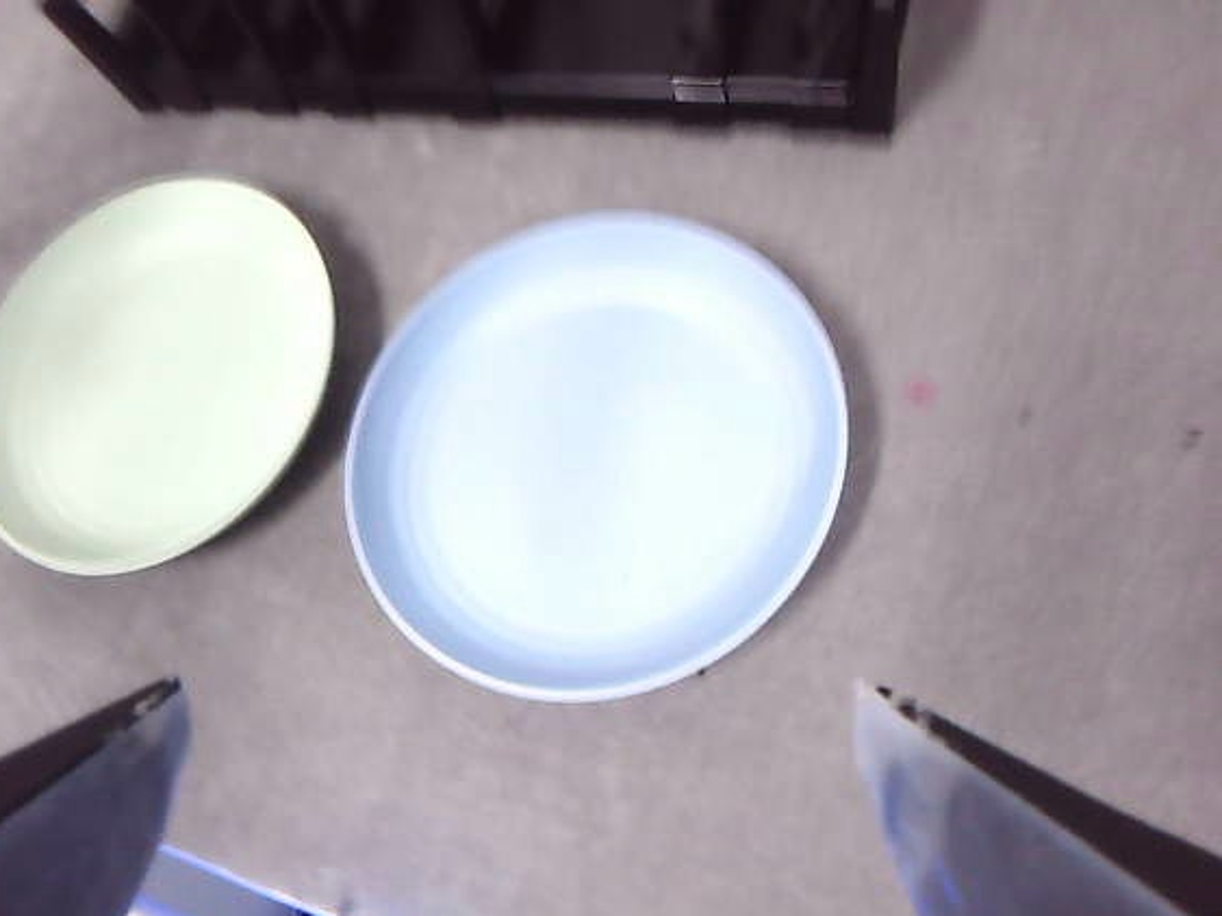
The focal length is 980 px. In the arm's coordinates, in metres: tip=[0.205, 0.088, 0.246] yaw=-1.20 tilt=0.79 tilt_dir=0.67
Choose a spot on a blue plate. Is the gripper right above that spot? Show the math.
Blue plate: pixel (600, 450)
Where the gripper would land: (724, 827)
Gap right in the image: about -0.042 m
Gap up in the image: about 0.147 m
Image right, in the arm's axes = (cos(yaw), sin(yaw)) = (cos(-1.20), sin(-1.20)) = (0.362, -0.932)
Image up, in the arm's axes = (-sin(yaw), cos(yaw)) = (0.932, 0.362)
Move = gap right * image right + gap up * image up = -0.042 * (0.362, -0.932) + 0.147 * (0.932, 0.362) = (0.122, 0.092) m
Target = tip + move = (0.205, 0.088) + (0.122, 0.092) = (0.327, 0.180) m
Distance to move = sqrt(0.122^2 + 0.092^2) = 0.153 m
Lined up (within 0.02 m)? 0.153 >= 0.02, so no
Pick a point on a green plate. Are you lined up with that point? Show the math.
Green plate: pixel (150, 370)
Where the gripper would land: (724, 827)
Gap right in the image: about -0.268 m
Gap up in the image: about 0.217 m
Image right, in the arm's axes = (cos(yaw), sin(yaw)) = (cos(-1.20), sin(-1.20)) = (0.362, -0.932)
Image up, in the arm's axes = (-sin(yaw), cos(yaw)) = (0.932, 0.362)
Move = gap right * image right + gap up * image up = -0.268 * (0.362, -0.932) + 0.217 * (0.932, 0.362) = (0.105, 0.328) m
Target = tip + move = (0.205, 0.088) + (0.105, 0.328) = (0.310, 0.416) m
Distance to move = sqrt(0.105^2 + 0.328^2) = 0.344 m
Lined up (within 0.02 m)? 0.344 >= 0.02, so no
